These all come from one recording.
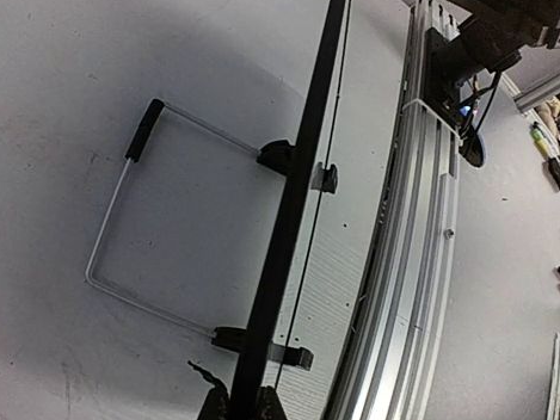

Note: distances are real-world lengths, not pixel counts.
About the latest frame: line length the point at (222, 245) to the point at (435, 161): 305mm
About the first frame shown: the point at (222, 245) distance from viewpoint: 303mm
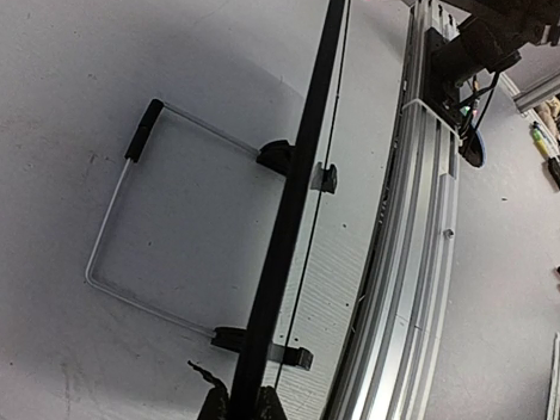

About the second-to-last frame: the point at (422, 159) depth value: 464mm
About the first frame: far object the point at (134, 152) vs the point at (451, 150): The point at (451, 150)
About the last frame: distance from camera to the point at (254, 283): 307mm
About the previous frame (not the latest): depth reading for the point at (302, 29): 445mm
